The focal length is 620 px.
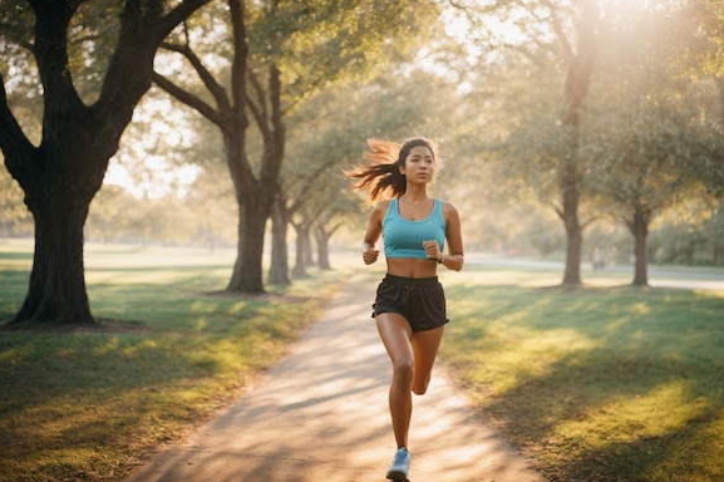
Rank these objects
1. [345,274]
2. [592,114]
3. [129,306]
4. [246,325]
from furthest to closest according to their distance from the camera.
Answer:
1. [345,274]
2. [592,114]
3. [129,306]
4. [246,325]

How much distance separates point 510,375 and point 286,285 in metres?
18.2

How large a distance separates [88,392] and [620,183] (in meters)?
19.6

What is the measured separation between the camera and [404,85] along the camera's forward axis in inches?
1088

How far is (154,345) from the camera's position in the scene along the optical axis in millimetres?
9877

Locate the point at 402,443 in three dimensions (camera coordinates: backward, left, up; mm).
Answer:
(-4696, -305, -1539)

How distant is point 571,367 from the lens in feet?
30.9

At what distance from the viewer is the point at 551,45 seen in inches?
949

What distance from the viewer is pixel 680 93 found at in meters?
14.5

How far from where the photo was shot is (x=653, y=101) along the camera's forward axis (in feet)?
46.6

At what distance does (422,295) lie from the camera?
4896mm

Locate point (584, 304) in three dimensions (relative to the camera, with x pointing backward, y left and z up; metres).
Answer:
(-19.00, -6.85, -1.95)

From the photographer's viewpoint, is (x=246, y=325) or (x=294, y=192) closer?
(x=246, y=325)

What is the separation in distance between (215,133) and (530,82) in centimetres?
1375

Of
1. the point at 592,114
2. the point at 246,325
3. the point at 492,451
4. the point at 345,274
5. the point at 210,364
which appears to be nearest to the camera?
the point at 492,451

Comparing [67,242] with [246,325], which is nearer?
[67,242]

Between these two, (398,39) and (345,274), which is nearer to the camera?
(398,39)

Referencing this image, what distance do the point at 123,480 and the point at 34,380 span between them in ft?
11.8

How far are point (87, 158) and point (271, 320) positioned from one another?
5269mm

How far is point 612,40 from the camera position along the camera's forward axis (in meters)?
14.8

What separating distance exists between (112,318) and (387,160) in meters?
9.45

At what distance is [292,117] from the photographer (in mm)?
26546

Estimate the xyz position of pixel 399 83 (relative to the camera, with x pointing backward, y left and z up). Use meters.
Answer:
(-28.92, -1.77, 7.41)
